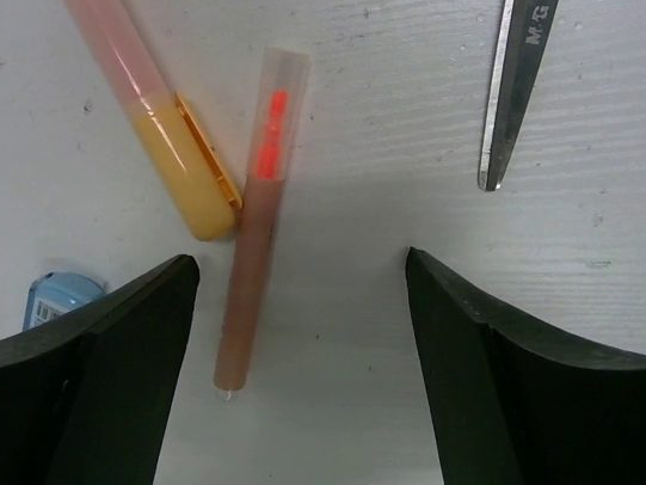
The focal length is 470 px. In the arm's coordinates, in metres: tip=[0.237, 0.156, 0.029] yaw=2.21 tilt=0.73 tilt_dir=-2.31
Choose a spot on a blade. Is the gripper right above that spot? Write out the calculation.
Blade: at (523, 44)
Spot straight below the gripper: (304, 257)
Gap right in the picture ≈ 0.064 m
Gap up in the picture ≈ 0.064 m
Picture right, in the arm's axes = (cos(yaw), sin(yaw)) = (cos(2.21), sin(2.21)) = (-0.597, 0.803)
Picture up, in the arm's axes = (-sin(yaw), cos(yaw)) = (-0.803, -0.597)
Move = gap right × picture right + gap up × picture up = 0.064 × (-0.597, 0.803) + 0.064 × (-0.803, -0.597) = (-0.090, 0.013) m
New position = tip + move = (0.237, 0.156) + (-0.090, 0.013) = (0.147, 0.169) m
Length of the move = √((-0.090)² + 0.013²) = 0.091 m
Lined up (within 0.02 m)? 0.091 ≥ 0.02, so no
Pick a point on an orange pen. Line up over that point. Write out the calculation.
Orange pen: at (130, 78)
Spot straight below the gripper: (304, 257)
Gap right in the picture ≈ -0.053 m
Gap up in the picture ≈ 0.058 m
Picture right, in the arm's axes = (cos(yaw), sin(yaw)) = (cos(2.21), sin(2.21)) = (-0.597, 0.803)
Picture up, in the arm's axes = (-sin(yaw), cos(yaw)) = (-0.803, -0.597)
Move = gap right × picture right + gap up × picture up = -0.053 × (-0.597, 0.803) + 0.058 × (-0.803, -0.597) = (-0.015, -0.077) m
New position = tip + move = (0.237, 0.156) + (-0.015, -0.077) = (0.222, 0.079) m
Length of the move = √((-0.015)² + (-0.077)²) = 0.078 m
Already lined up (within 0.02 m)? 0.078 ≥ 0.02, so no
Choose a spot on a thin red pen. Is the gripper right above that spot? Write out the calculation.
Thin red pen: at (254, 222)
Spot straight below the gripper: (304, 257)
Gap right in the picture ≈ -0.015 m
Gap up in the picture ≈ 0.013 m
Picture right, in the arm's axes = (cos(yaw), sin(yaw)) = (cos(2.21), sin(2.21)) = (-0.597, 0.803)
Picture up, in the arm's axes = (-sin(yaw), cos(yaw)) = (-0.803, -0.597)
Move = gap right × picture right + gap up × picture up = -0.015 × (-0.597, 0.803) + 0.013 × (-0.803, -0.597) = (-0.001, -0.020) m
New position = tip + move = (0.237, 0.156) + (-0.001, -0.020) = (0.236, 0.136) m
Length of the move = √((-0.001)² + (-0.020)²) = 0.02002 m
Lined up (within 0.02 m)? 0.02002 ≥ 0.02, so no
